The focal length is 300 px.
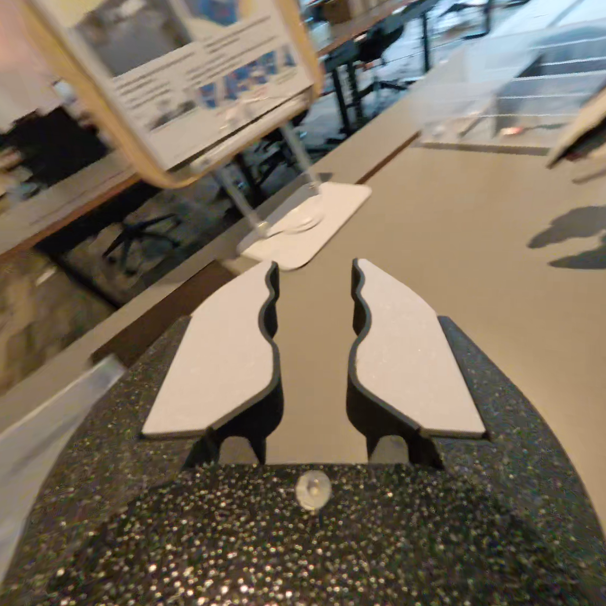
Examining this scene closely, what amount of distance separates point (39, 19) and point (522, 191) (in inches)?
23.91

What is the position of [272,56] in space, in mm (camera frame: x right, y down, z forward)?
(-44, -374, 431)

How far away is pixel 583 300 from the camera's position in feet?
0.898

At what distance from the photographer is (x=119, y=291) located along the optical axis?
7.203ft

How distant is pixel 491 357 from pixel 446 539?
0.278 m

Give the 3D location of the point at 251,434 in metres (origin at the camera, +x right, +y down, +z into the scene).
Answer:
(-0.012, 0.031, 0.073)

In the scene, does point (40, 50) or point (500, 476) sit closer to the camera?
point (500, 476)

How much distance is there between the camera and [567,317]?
0.884 feet

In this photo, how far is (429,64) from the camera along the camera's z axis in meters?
2.684

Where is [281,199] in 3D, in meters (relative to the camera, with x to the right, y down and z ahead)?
(-0.042, -0.219, 0.611)

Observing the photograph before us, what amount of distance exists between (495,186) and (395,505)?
500mm

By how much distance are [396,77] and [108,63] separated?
151.53 inches

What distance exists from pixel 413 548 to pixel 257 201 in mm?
2379

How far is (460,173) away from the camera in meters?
0.464

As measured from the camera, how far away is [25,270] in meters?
3.072

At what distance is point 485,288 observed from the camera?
318 millimetres

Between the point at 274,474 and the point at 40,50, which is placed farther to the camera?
the point at 40,50

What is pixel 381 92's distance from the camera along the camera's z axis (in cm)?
296.0

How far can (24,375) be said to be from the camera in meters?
1.927
